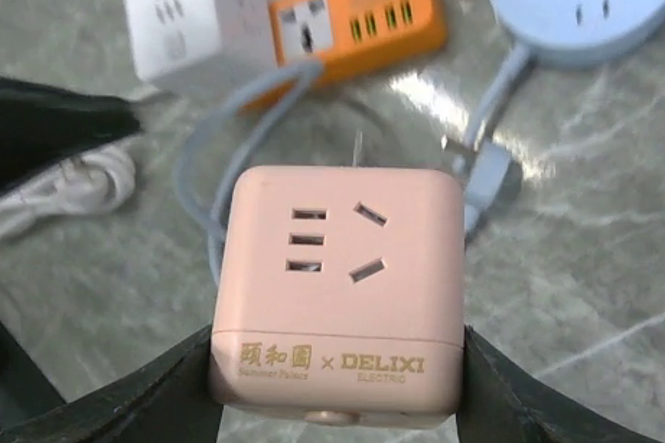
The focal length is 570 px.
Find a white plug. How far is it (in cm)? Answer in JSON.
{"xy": [198, 18], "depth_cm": 30.0}
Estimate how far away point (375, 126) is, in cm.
35.9
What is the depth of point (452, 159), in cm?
33.9
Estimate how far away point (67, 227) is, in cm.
46.0
